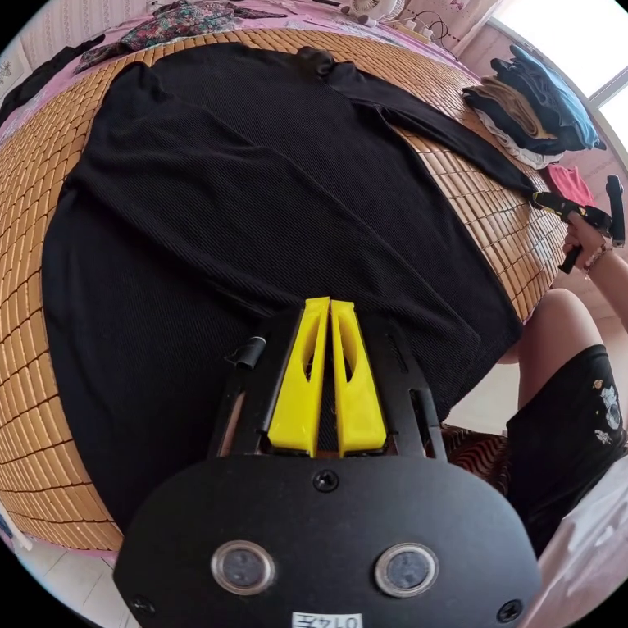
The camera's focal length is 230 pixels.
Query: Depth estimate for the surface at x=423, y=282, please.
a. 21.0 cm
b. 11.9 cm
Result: a
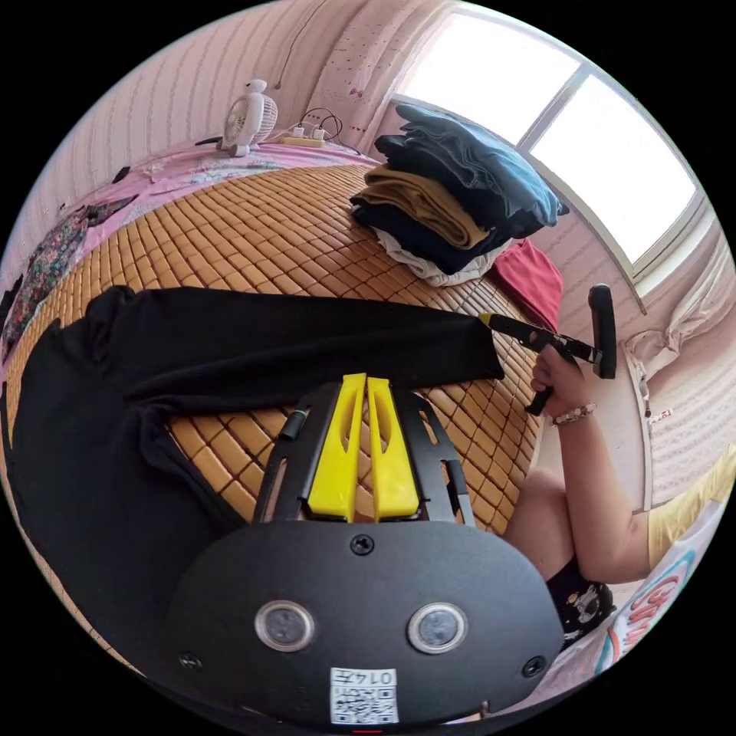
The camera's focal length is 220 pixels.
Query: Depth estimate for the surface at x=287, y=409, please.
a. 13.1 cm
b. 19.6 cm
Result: b
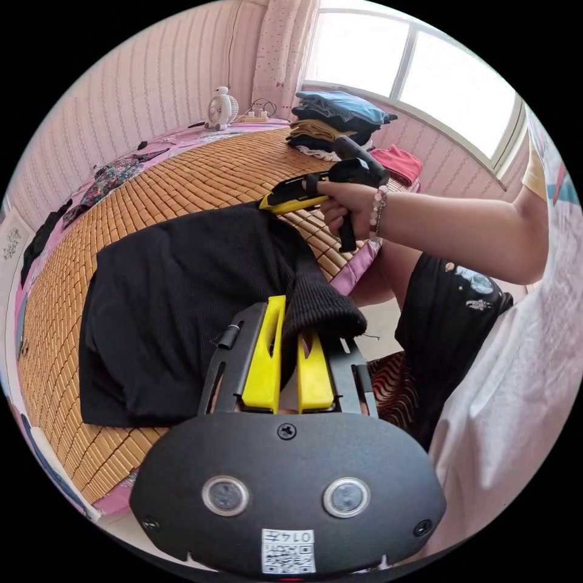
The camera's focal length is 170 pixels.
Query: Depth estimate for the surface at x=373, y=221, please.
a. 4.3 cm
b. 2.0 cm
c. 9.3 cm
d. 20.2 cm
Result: d
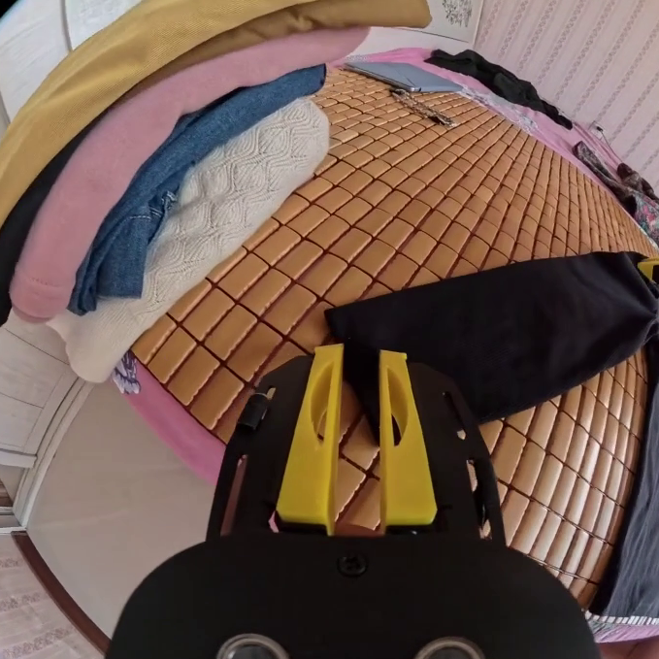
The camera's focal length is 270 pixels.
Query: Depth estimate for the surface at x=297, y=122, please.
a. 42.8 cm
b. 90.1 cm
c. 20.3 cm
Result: c
